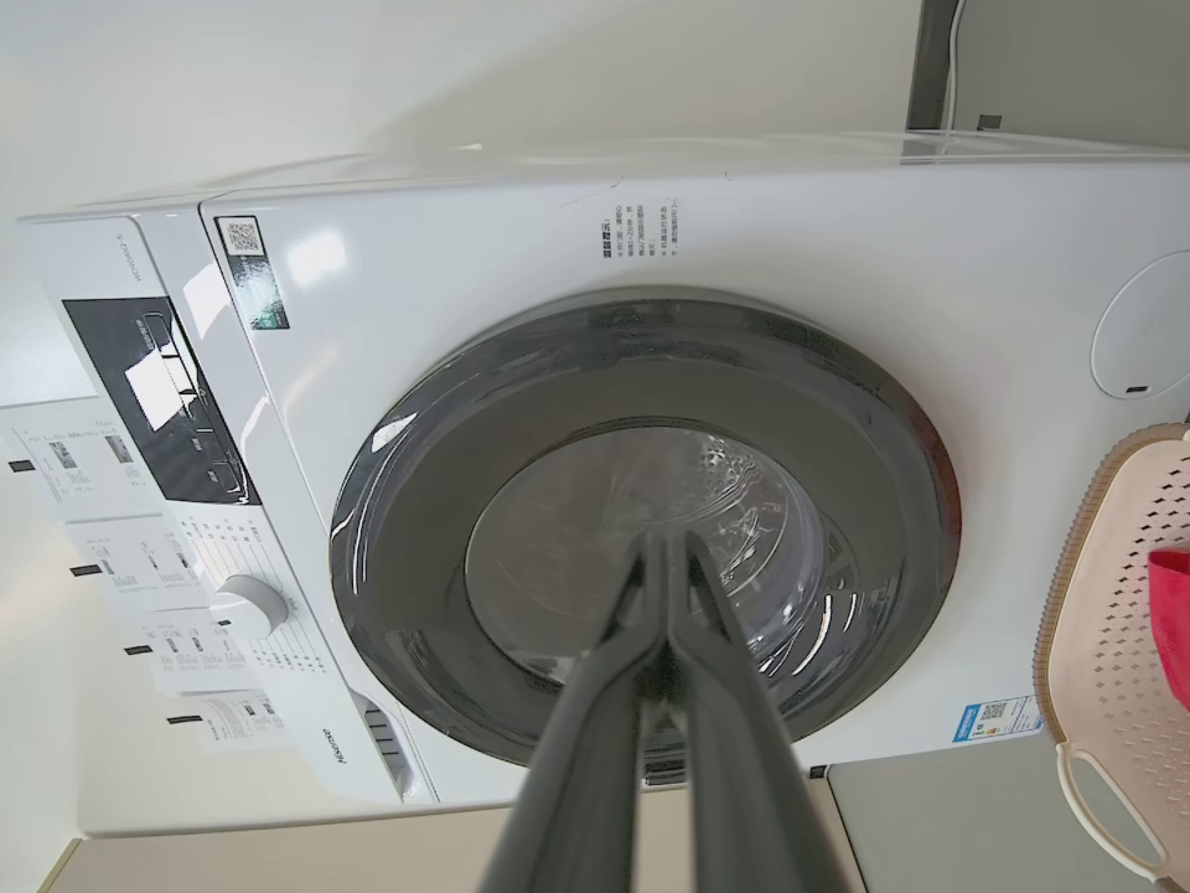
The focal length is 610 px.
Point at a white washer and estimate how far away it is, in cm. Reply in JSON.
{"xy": [785, 318], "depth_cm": 36.4}
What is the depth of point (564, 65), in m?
0.70
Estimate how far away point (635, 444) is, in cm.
47.5
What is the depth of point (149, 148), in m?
0.72
